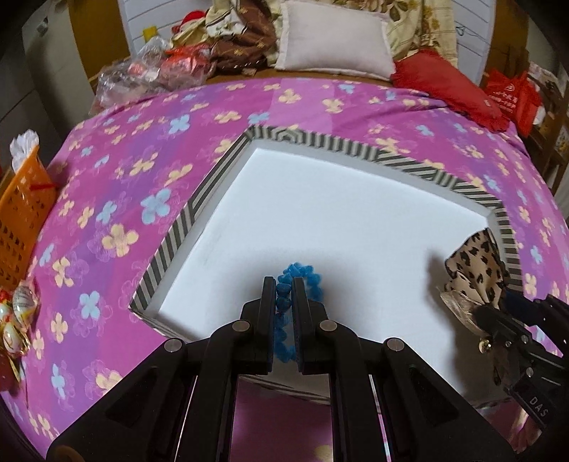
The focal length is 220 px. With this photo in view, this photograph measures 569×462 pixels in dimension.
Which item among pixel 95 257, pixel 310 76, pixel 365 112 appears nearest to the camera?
pixel 95 257

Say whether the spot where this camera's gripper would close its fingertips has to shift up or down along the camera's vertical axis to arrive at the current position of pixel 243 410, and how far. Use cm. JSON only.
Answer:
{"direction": "down", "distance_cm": 9.2}

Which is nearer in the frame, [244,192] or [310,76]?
[244,192]

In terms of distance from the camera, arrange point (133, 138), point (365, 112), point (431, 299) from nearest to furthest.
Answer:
point (431, 299)
point (365, 112)
point (133, 138)

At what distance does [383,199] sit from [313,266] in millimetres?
106

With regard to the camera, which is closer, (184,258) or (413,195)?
(184,258)

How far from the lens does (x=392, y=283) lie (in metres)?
0.162

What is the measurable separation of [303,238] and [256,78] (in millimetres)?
593

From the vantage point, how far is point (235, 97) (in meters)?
0.363

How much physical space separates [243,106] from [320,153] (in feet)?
0.683

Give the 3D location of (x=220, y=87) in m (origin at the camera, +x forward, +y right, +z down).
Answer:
(0.410, -0.140, -0.333)

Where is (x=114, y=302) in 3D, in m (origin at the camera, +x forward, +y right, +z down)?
(0.160, -0.163, 0.068)

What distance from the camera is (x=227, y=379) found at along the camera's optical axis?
0.053m

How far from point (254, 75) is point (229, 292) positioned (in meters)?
0.655

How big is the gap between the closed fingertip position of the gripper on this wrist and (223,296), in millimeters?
58

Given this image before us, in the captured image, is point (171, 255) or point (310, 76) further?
point (310, 76)

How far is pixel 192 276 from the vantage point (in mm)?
172

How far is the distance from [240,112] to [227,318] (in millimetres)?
319

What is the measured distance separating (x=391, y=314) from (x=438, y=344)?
0.182 ft

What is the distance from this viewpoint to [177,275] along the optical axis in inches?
6.74

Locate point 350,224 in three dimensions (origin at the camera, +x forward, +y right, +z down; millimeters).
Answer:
(194, 63, -8)

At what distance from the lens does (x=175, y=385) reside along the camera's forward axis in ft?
0.170

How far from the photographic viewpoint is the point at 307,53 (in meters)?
0.511

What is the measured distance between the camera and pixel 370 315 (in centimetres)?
15.0

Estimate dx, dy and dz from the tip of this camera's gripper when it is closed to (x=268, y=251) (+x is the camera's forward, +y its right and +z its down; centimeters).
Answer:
(5.2, -1.0, -1.9)

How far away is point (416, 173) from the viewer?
0.200m

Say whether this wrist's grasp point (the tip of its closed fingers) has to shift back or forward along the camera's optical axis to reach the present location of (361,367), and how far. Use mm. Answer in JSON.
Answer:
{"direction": "back", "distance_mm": 74}
